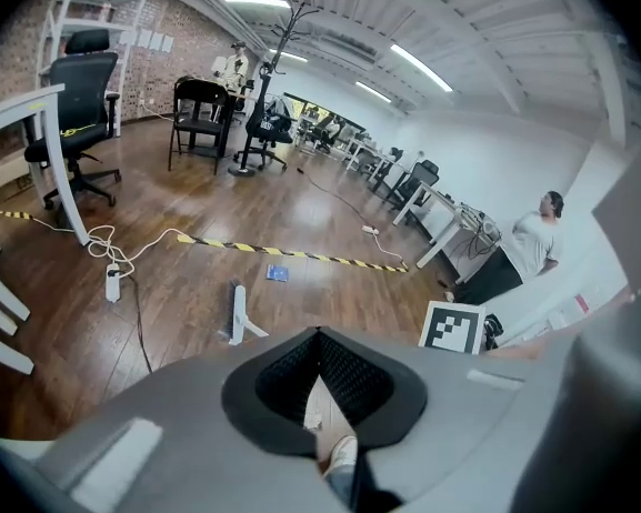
Let me know the depth of the spot at (x=343, y=102). A rough figure will do. Tell me briefly.
4.3 metres.
Could you check which is nearer to the camera, the spot at (x=358, y=109) or the spot at (x=360, y=180)? Answer in a sentence.
The spot at (x=360, y=180) is the nearer one.
Please give distance of the spot at (x=388, y=278) from the spot at (x=360, y=180). A rough figure will do. Tell me briefly.
Close to 3.0 metres.
For my depth test, please say which of the spot at (x=331, y=124) and the spot at (x=287, y=152) is the farther object. Answer in a sentence.
I think the spot at (x=331, y=124).
Distance between the spot at (x=287, y=152) and the spot at (x=343, y=102) please
A rough figure will do. Answer in a sentence.
It comes to 3.8 metres.
Based on this photo, what's the distance between the spot at (x=358, y=109) and the spot at (x=454, y=244)? A rough figure will do. Answer in a sentence.
It comes to 5.3 metres.
is the spot at (x=388, y=278) further away than 3 metres from cam
no
